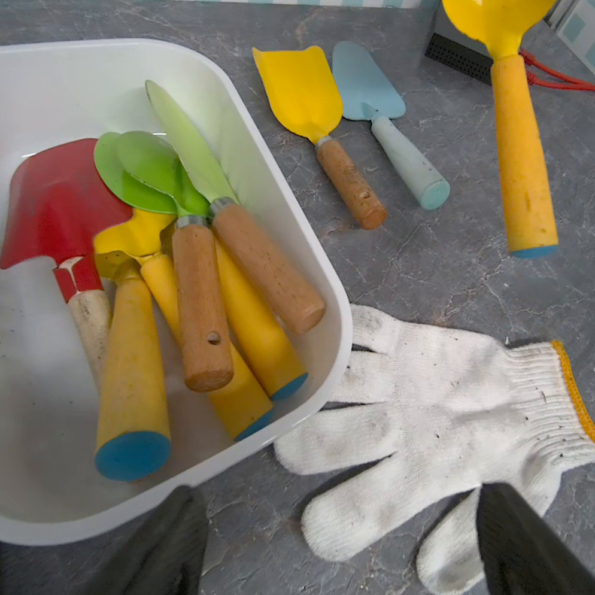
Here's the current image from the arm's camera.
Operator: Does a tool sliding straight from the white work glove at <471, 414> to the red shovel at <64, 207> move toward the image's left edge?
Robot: yes
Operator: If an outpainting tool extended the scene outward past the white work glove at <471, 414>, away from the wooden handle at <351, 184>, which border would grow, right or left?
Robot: right
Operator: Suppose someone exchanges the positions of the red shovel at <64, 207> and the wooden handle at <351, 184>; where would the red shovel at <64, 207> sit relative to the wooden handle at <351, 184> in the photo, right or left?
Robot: right
